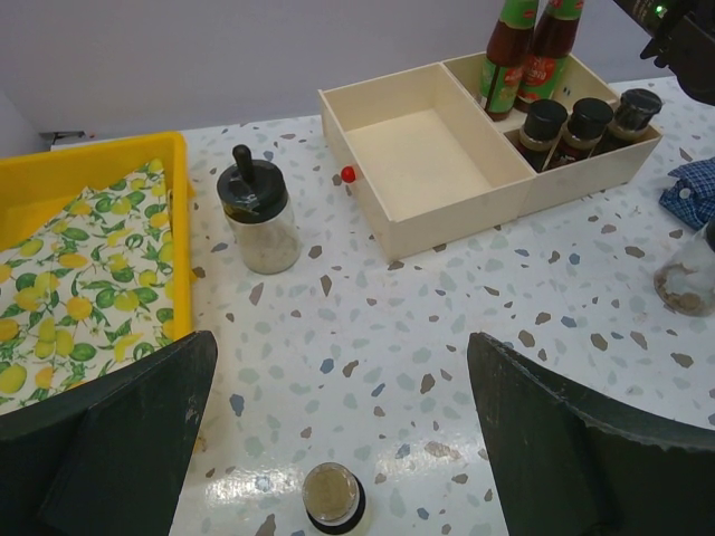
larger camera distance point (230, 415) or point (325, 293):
point (325, 293)
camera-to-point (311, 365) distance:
16 inches
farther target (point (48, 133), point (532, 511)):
point (48, 133)
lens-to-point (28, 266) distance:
16 inches
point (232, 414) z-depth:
15 inches
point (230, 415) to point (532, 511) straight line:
14 inches
